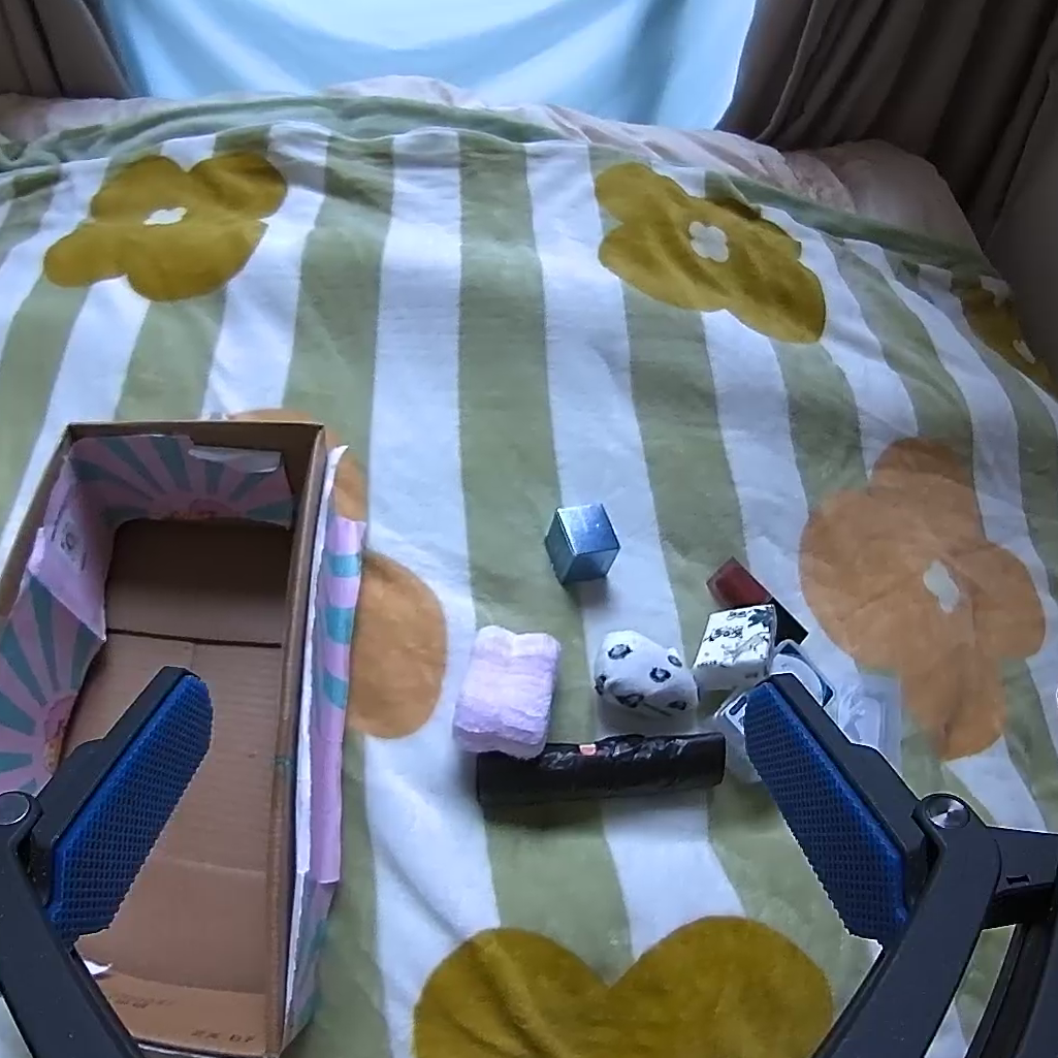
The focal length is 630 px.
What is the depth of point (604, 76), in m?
0.772
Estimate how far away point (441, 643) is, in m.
0.409
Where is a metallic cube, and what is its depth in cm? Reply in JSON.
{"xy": [581, 541], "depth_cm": 41.1}
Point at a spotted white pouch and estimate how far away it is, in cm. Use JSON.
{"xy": [641, 677], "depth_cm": 37.5}
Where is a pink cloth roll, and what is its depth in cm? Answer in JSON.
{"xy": [507, 691], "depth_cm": 35.1}
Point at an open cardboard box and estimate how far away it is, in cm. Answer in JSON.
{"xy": [237, 725], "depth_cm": 34.7}
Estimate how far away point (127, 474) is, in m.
0.348
